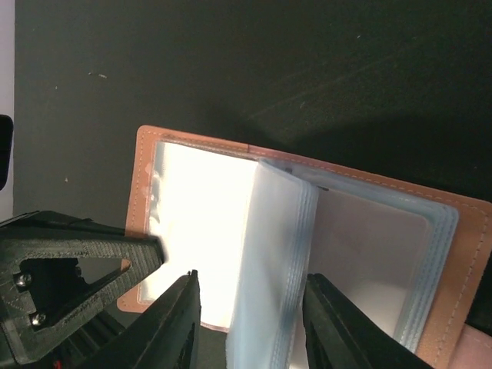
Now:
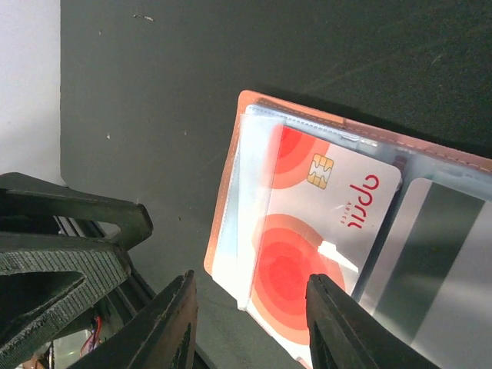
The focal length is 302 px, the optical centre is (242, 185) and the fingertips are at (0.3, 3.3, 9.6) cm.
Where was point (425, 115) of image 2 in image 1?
[298, 139]
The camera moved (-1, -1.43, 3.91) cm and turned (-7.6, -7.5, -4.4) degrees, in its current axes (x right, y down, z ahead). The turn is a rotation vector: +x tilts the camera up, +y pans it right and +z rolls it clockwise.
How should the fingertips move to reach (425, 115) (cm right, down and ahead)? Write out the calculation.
Match in image 1: (298, 139)
Lens distortion: small
Without the rotation = (298, 139) rotated by (7.6, 7.5, 4.4) degrees = (348, 101)
Disparity in x = 348 - 425 = -77 px
Pixels from centre = 348 - 242 = 106 px
Depth = (focal length × move right - pixels from centre × move ahead) / disparity = (302 × (-1) - 106 × 3.91) / (-77) = (-302 - 414.46) / (-77) = -716.46 / (-77) = 9.3 cm
Right of the camera = (x - centre x) × depth / focal length = (425 - 242) × 9.3 / 302 = 5.6 cm
Down from the camera = (y - centre y) × depth / focal length = (115 - 185) × 9.3 / 302 = -2.2 cm
From the fingertips = (right, down, depth) - fingertips = (5.6, -2.2, 9.3) - (0.3, 3.3, 9.6) = (5.3, -5.5, -0.3) cm
Would closing now pinch that exact spot? no
